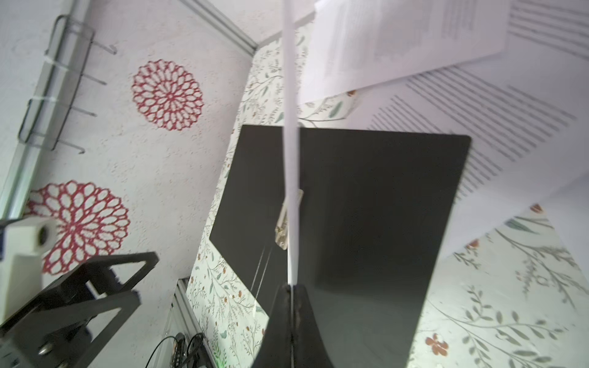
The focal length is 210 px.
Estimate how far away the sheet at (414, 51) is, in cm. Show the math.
True span ≈ 30.1 cm
Opposite edges: (309, 51), (499, 51)
Span in pixels = 499 - 309 = 190 px
Depth = focal length · true span / span in pixels = 210 · 30.1 / 190 = 33.3 cm
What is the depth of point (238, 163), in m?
0.528
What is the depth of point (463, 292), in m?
0.183
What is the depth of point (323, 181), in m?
0.323
